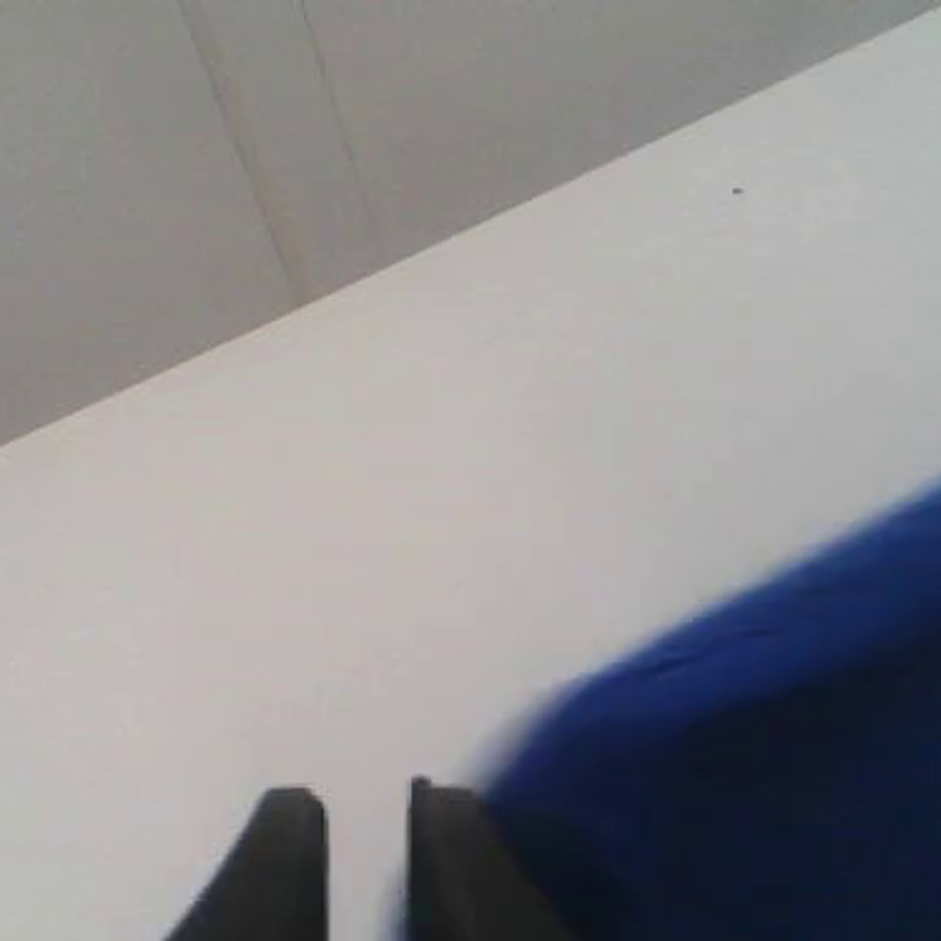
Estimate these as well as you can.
[INFO] end effector lateral offset to the towel near (856, 829): right 77 millimeters
[INFO] remaining gripper advance to the towel near (856, 829): 63 millimeters
